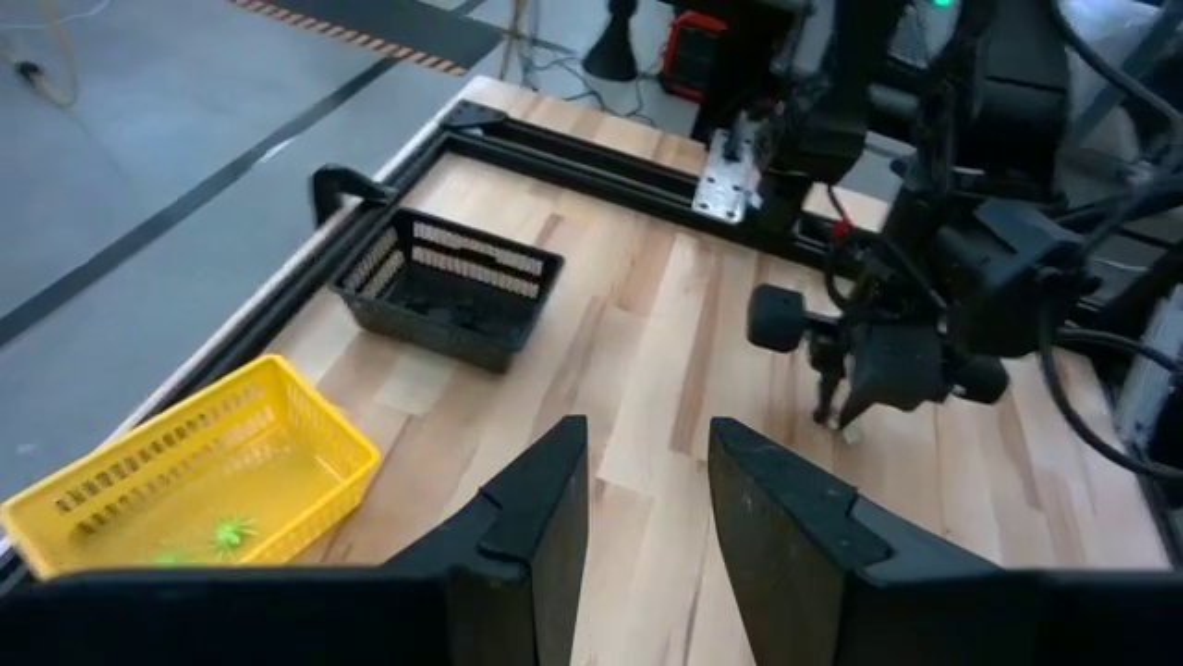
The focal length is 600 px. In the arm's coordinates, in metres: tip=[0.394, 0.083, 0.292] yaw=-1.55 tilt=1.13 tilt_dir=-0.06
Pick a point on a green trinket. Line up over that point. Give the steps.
Green trinket: at (228, 537)
Going straight down, the gripper lands: below the image
Offset right in the image ≈ -0.190 m
Offset up in the image ≈ 0.102 m
Image right, in the arm's axes = (cos(yaw), sin(yaw)) = (cos(-1.55), sin(-1.55)) = (0.021, -1.000)
Image up, in the arm's axes = (-sin(yaw), cos(yaw)) = (1.000, 0.021)
Move = offset right × image right + offset up × image up = -0.190 × (0.021, -1.000) + 0.102 × (1.000, 0.021) = (0.098, 0.192) m
New position = tip + move = (0.394, 0.083) + (0.098, 0.192) = (0.492, 0.275) m
Distance to move = √(0.098² + 0.192²) = 0.216 m
Already lined up (within 0.02 m)? 0.216 ≥ 0.02, so no
